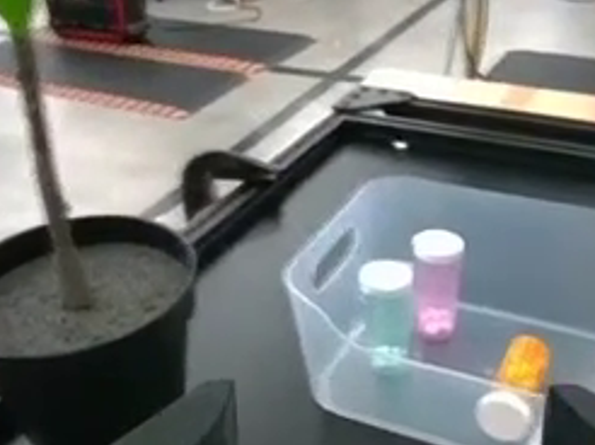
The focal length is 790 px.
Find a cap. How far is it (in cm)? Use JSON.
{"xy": [383, 274], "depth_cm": 42.2}
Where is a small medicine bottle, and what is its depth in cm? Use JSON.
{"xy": [506, 417], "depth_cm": 36.8}
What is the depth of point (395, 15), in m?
3.70
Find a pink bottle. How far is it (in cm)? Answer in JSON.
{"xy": [438, 245], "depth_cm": 44.2}
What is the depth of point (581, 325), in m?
0.47
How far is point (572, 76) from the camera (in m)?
2.95
